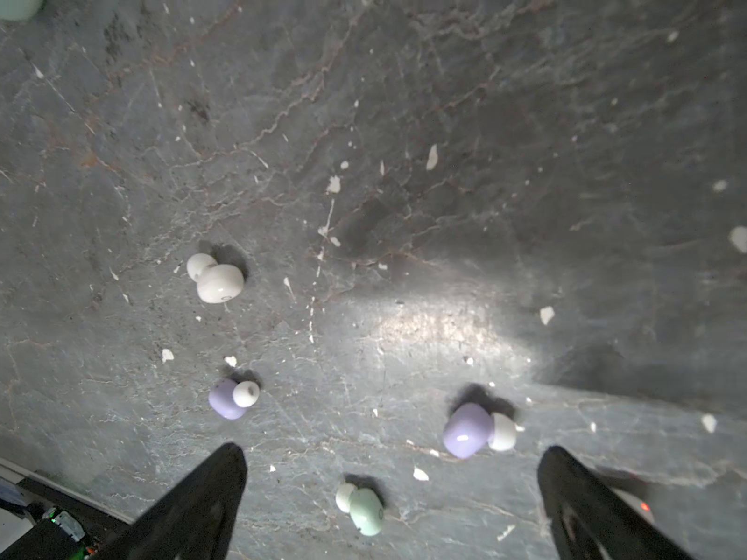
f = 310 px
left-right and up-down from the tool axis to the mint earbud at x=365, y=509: 1.3 cm left, then 7.9 cm down.
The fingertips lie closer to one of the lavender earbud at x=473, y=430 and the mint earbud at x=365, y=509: the lavender earbud.
